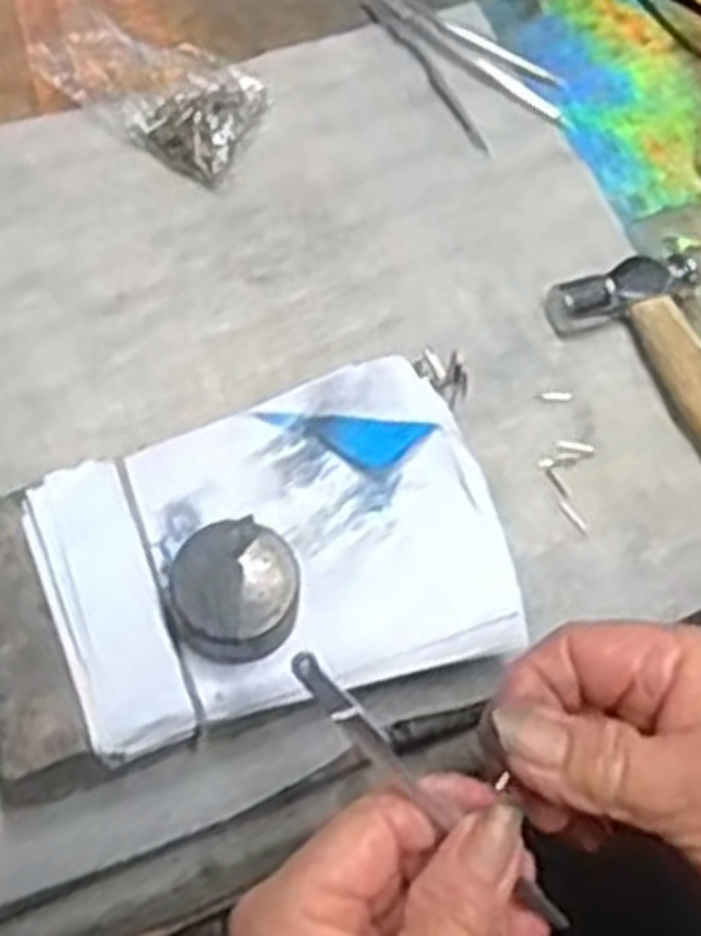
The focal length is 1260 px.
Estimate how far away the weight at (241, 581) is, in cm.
37.8
